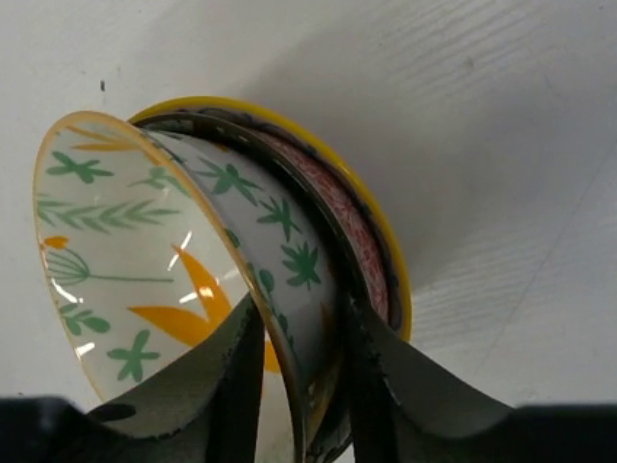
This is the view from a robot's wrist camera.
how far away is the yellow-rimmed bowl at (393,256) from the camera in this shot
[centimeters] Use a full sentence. Judging by eye, the yellow-rimmed bowl at (393,256) is 16.2cm from the camera.
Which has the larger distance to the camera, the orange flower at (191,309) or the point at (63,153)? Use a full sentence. Checking the orange flower at (191,309) against the point at (63,153), the farther from the camera turns out to be the orange flower at (191,309).
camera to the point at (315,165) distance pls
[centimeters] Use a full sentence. Along the camera's viewing axis, the point at (315,165) is 15.5cm out.
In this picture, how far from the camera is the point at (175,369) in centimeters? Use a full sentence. Judging by eye, the point at (175,369) is 9.6cm from the camera.
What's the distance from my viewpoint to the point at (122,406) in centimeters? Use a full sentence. The camera is separated from the point at (122,406) by 8.0cm.
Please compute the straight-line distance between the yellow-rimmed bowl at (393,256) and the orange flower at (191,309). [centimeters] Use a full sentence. A string stretched from the yellow-rimmed bowl at (393,256) to the orange flower at (191,309) would measure 8.7cm.
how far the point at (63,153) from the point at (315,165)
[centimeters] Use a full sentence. In the real scene, the point at (63,153) and the point at (315,165) are separated by 7.8cm, point to point.
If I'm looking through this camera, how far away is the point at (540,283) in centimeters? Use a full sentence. Judging by eye, the point at (540,283) is 19.9cm from the camera.
